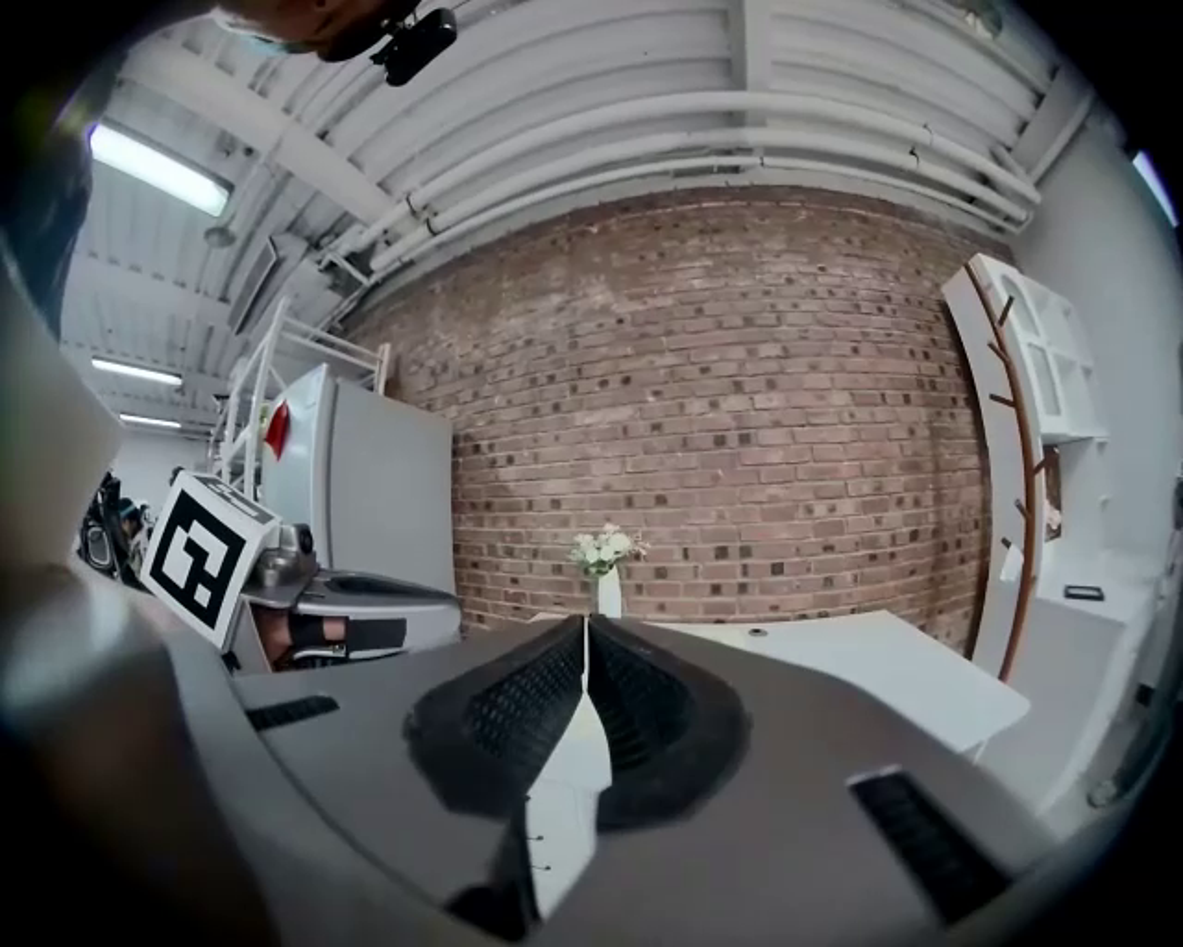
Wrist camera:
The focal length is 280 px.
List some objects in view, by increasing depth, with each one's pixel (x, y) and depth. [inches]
- white refrigerator: [368, 472]; 26.5 in
- white flower vase: [609, 585]; 32.4 in

